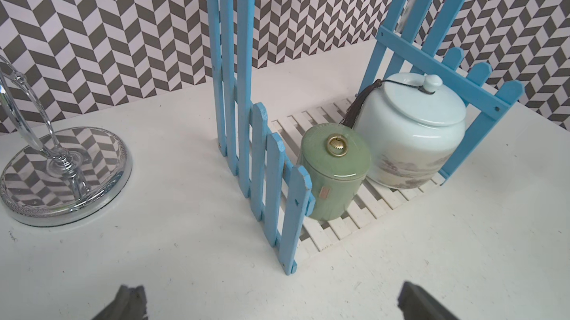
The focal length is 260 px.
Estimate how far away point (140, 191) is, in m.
0.356
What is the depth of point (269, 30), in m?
0.555
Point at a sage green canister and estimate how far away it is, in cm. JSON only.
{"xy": [333, 176], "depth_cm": 29.0}
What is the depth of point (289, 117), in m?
0.478
